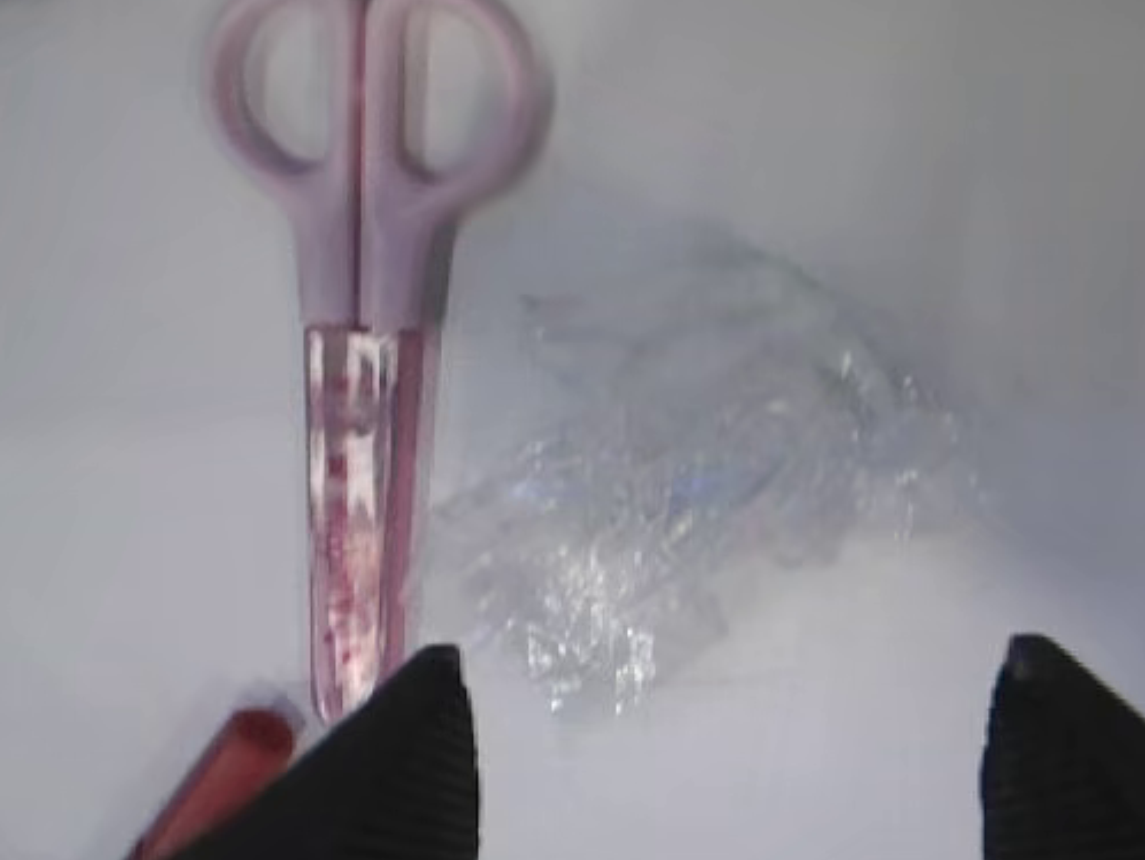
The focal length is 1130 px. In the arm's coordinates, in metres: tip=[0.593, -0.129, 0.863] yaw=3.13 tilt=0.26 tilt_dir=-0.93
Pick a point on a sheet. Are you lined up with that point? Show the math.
Sheet: pixel (709, 504)
Spot straight below the gripper: (778, 500)
Gap right in the picture ≈ -0.011 m
Gap up in the picture ≈ -0.001 m
Picture right, in the arm's axes = (cos(yaw), sin(yaw)) = (cos(3.13), sin(3.13)) = (-1.000, 0.012)
Picture up, in the arm's axes = (-sin(yaw), cos(yaw)) = (-0.012, -1.000)
Move = gap right * picture right + gap up * picture up = -0.011 * (-1.000, 0.012) + (-0.001) * (-0.012, -1.000) = (0.011, 0.001) m
Goal = tip + move = (0.593, -0.129) + (0.011, 0.001) = (0.604, -0.128) m
Distance to move = sqrt(0.011^2 + 0.001^2) = 0.011 m
Lined up (within 0.02 m)? 0.011 < 0.02, so yes
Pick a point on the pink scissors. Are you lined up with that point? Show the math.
Pink scissors: pixel (364, 387)
Spot straight below the gripper: (778, 500)
Gap right in the picture ≈ -0.067 m
Gap up in the picture ≈ 0.018 m
Picture right, in the arm's axes = (cos(yaw), sin(yaw)) = (cos(3.13), sin(3.13)) = (-1.000, 0.012)
Picture up, in the arm's axes = (-sin(yaw), cos(yaw)) = (-0.012, -1.000)
Move = gap right * picture right + gap up * picture up = -0.067 * (-1.000, 0.012) + 0.018 * (-0.012, -1.000) = (0.067, -0.019) m
Goal = tip + move = (0.593, -0.129) + (0.067, -0.019) = (0.660, -0.148) m
Distance to move = sqrt(0.067^2 + (-0.019)^2) = 0.070 m
Lined up (within 0.02 m)? 0.070 >= 0.02, so no
